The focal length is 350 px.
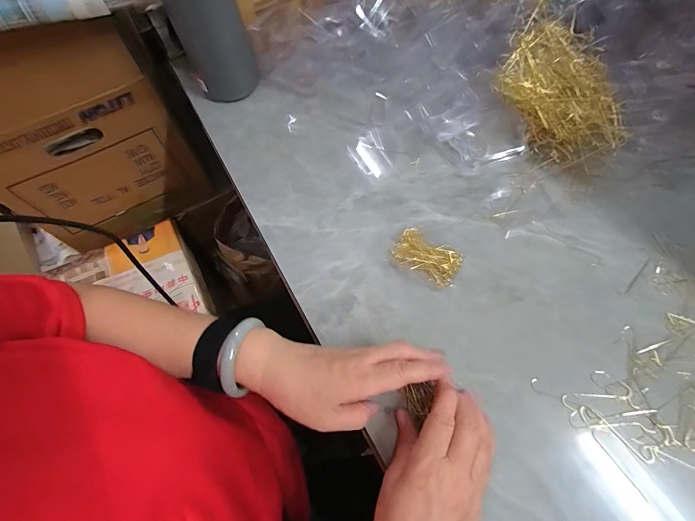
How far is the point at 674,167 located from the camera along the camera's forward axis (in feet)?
1.411

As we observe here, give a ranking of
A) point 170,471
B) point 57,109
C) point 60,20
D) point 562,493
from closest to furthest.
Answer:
1. point 170,471
2. point 562,493
3. point 60,20
4. point 57,109

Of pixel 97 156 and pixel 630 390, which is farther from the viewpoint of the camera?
pixel 97 156

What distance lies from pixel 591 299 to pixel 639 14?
43.0 cm

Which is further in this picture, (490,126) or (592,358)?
(490,126)

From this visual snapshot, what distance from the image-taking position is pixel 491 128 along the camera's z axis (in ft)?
1.445

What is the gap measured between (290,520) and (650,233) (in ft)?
1.617

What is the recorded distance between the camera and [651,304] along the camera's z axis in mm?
357

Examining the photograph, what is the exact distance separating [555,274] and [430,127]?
23.8 cm

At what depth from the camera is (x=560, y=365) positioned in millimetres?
334

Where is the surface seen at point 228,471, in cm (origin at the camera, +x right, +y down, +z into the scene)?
(-8.8, 15.6, 26.0)

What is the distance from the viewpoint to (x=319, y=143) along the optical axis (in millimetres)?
471

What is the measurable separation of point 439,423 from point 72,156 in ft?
2.315

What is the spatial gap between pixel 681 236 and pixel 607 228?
0.263 feet

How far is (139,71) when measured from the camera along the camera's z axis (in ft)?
1.812

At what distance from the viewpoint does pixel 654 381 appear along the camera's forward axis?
0.326 meters

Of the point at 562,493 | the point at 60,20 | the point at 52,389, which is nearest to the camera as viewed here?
the point at 52,389

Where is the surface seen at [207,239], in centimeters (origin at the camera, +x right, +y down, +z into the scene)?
(-36.2, -5.5, 90.9)

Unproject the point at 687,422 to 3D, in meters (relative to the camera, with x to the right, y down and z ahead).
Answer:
(0.301, 0.143, 0.311)

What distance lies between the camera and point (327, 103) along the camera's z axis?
49.5 cm

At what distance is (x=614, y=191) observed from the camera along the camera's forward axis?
418 millimetres

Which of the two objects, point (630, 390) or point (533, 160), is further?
point (533, 160)

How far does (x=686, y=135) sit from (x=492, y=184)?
0.868 feet
